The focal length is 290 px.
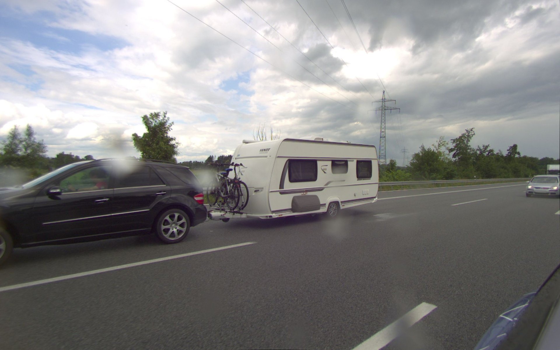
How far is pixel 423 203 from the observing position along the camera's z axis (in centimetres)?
1398

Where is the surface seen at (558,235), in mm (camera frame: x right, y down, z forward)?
(6733, 1467, 6900)

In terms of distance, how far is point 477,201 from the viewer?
14935mm

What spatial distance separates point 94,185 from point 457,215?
10.8 meters

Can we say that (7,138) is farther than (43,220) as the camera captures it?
Yes

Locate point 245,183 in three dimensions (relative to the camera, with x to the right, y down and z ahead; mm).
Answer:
(-849, 298, 7965)

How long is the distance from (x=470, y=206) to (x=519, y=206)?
235 centimetres

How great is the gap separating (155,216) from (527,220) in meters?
10.9

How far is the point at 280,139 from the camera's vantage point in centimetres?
878

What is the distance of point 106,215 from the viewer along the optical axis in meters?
5.31

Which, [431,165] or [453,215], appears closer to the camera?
[453,215]

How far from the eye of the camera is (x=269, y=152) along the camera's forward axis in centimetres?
868

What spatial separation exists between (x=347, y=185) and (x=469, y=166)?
242ft

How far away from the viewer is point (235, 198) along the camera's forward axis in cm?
852

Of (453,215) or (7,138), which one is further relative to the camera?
(7,138)

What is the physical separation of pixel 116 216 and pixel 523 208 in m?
15.2

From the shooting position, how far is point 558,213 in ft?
35.0

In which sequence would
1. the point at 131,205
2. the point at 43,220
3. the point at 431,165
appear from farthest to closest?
the point at 431,165
the point at 131,205
the point at 43,220

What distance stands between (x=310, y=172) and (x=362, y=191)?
9.33 feet

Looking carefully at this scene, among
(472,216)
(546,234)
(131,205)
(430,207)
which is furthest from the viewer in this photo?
(430,207)

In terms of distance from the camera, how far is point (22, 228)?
15.2 ft

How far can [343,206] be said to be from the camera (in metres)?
9.76

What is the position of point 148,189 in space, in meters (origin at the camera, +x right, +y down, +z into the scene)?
(-2.61, 0.35, 5.89)
